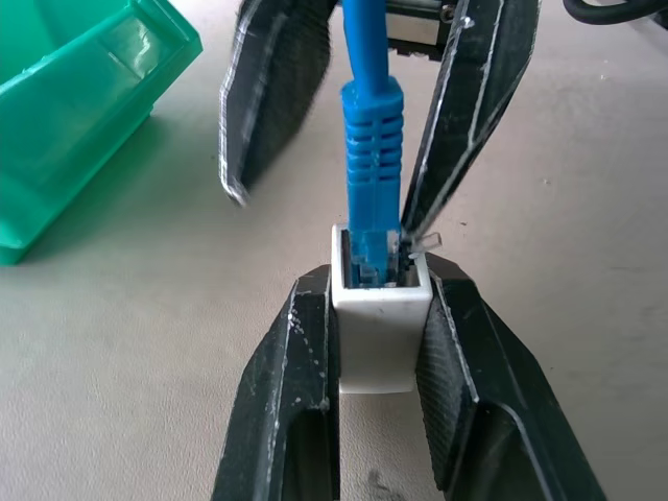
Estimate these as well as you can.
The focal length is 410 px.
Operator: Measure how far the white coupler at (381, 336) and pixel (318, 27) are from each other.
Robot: 61 millimetres
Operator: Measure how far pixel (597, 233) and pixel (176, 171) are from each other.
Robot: 141 millimetres
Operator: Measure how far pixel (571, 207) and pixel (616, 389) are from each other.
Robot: 63 millimetres
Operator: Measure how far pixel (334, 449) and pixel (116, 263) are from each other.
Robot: 90 millimetres
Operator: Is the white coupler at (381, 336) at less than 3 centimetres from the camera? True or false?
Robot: false
